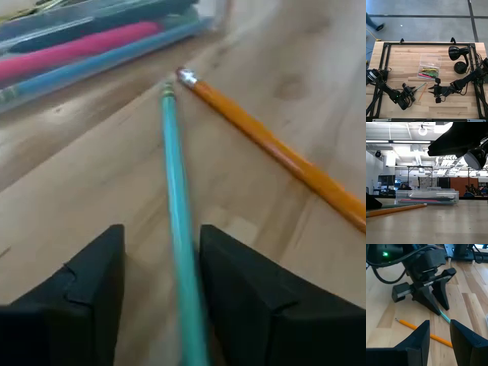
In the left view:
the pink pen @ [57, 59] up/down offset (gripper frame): 2.3 in up
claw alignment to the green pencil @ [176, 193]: 0.2 in to the right; 0.4 in up
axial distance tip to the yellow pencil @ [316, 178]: 1.2 in
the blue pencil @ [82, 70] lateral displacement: 1.6 in to the left
